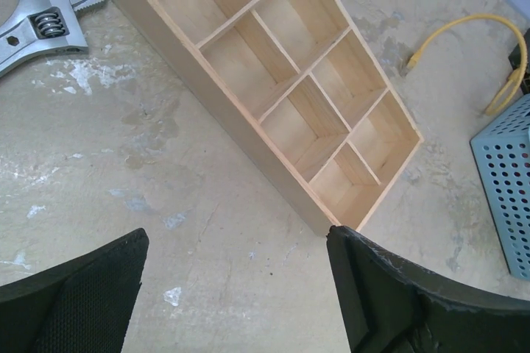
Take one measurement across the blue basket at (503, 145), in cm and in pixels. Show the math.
Physical size ≈ 30.2 cm
Edges: (518, 100), (518, 277)
Size in the image = 277 - 100 = 177 px
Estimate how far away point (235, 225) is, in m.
0.317
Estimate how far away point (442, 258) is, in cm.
46.6
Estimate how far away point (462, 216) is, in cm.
48.7
